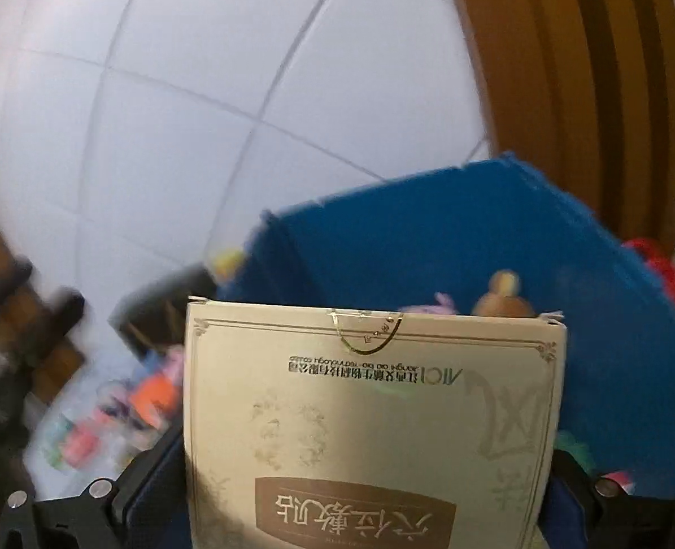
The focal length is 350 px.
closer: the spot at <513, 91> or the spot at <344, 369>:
spot at <344, 369>
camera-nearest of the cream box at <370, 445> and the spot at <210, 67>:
cream box at <370, 445>
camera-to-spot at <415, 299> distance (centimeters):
65.0
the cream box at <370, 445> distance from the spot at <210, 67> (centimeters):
78.5
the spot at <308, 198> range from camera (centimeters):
77.4
